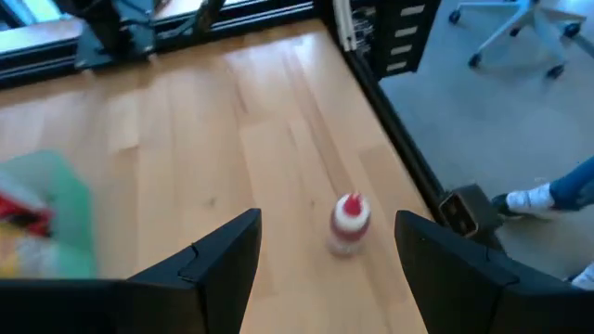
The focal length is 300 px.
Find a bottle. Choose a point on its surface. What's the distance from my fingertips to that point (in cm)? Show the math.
Where the fingertips would meet: pixel (327, 222), depth ≈ 11.0 cm
Bottle: pixel (351, 212), depth ≈ 24.4 cm
Forward = object depth - fingertip depth = 24.4 - 11.0 = 13.4 cm
Right of the fingertips ≈ 3.1 cm
Down from the fingertips ≈ 1.6 cm
Total distance = √(forward² + right² + down²) = √(13.4² + 3.1² + 1.6²) = 13.8 cm
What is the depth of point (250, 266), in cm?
9.0
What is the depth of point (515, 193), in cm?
116.4
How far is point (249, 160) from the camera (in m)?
0.394
